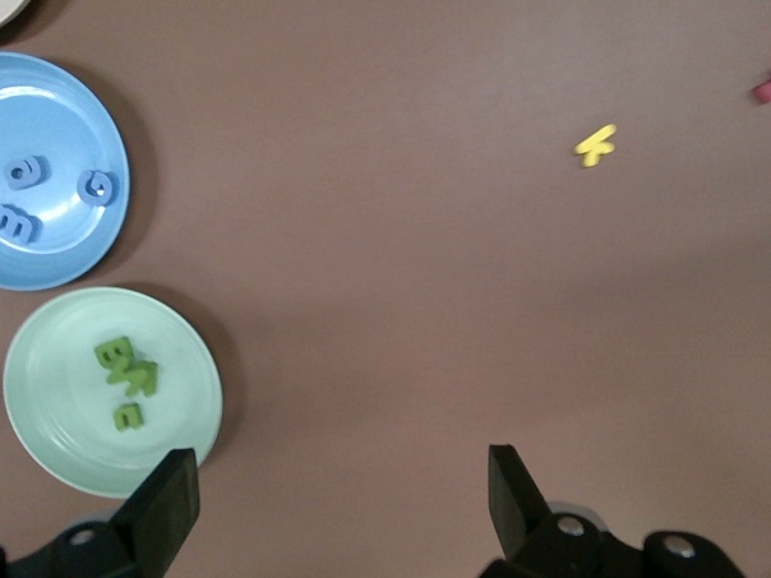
how far forward must the claw go to be level with the blue plate at (47, 163)
28 cm

To center the blue plate at (47, 163) on the gripper's axis, what sideways and vertical motion is required?
left 28 cm, up 12 cm

Would the pale green plate at (61, 405) remain out ahead of the end effector after it moves 10 cm forward?
yes

